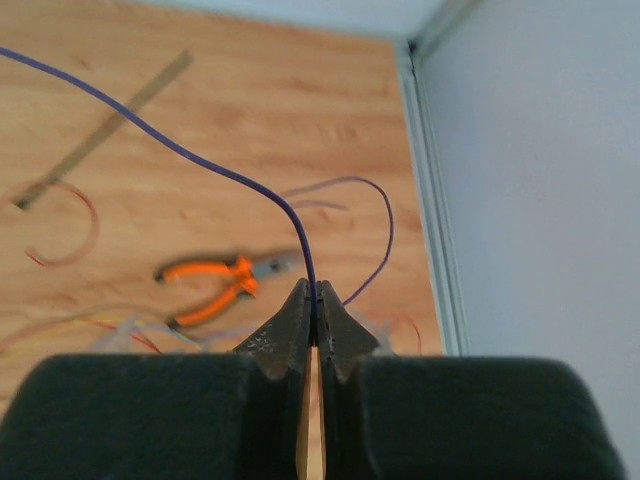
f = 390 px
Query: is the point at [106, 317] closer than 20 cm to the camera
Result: Nope
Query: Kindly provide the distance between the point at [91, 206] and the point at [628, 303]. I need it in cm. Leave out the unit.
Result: 52.6
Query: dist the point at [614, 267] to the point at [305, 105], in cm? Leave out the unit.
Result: 38.2
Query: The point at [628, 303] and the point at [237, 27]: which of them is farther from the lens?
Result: point at [237, 27]
